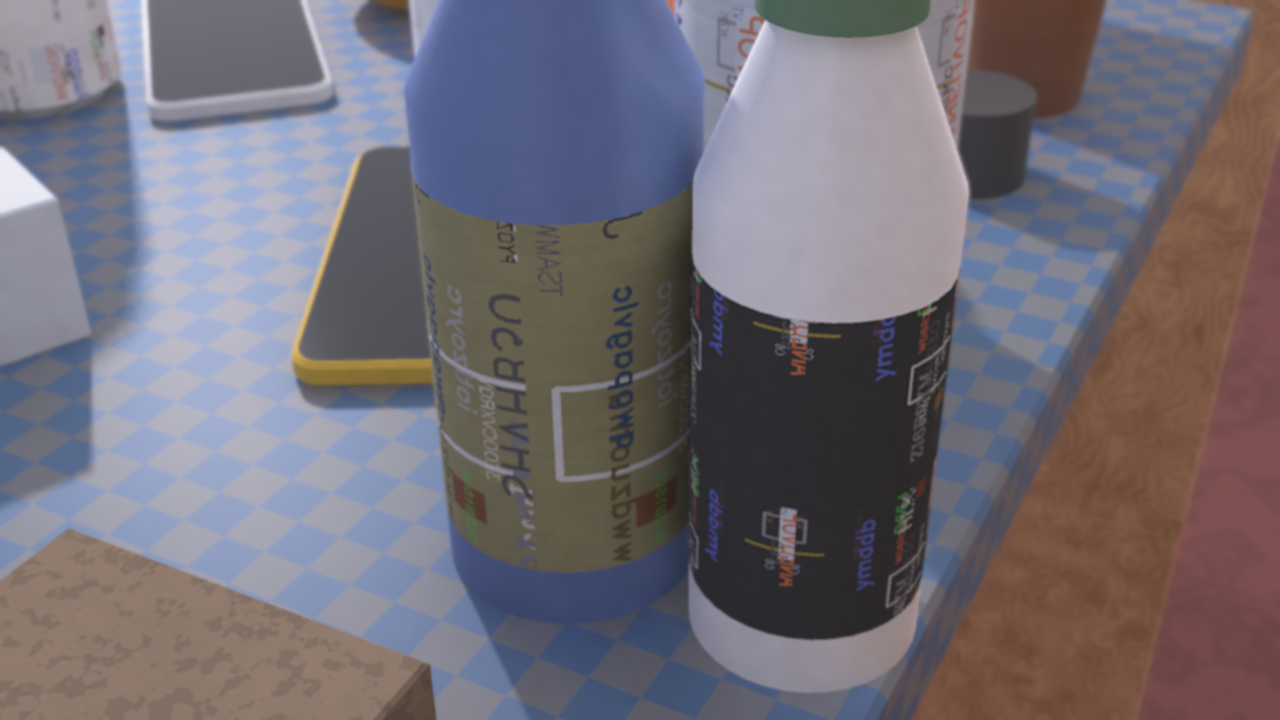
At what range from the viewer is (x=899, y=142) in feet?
0.816

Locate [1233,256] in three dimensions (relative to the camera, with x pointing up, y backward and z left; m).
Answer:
(0.064, -0.903, -0.365)

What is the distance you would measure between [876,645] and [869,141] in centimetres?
11.3

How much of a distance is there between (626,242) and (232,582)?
0.433 ft

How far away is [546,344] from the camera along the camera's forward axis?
0.286 metres

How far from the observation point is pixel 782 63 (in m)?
0.249

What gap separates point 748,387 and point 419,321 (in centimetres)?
17.0

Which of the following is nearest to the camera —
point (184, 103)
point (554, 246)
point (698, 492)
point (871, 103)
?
point (871, 103)

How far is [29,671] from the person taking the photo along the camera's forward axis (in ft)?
0.814

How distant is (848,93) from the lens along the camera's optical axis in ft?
0.804

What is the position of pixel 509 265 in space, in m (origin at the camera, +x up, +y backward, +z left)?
(0.018, -0.278, 0.025)

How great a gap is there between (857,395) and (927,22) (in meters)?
0.123

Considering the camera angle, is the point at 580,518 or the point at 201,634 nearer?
the point at 201,634

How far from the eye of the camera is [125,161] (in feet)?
1.740

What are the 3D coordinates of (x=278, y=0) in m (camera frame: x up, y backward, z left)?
(0.159, -0.650, 0.160)

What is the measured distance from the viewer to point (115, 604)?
0.262 m

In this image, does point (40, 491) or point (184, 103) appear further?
point (184, 103)

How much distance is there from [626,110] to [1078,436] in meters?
0.818

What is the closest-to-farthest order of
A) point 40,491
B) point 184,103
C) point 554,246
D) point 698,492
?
point 554,246
point 698,492
point 40,491
point 184,103

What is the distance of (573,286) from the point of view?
279 millimetres

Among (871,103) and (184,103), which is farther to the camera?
(184,103)

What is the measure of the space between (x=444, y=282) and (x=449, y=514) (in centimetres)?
6.6

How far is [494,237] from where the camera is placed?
0.275 m
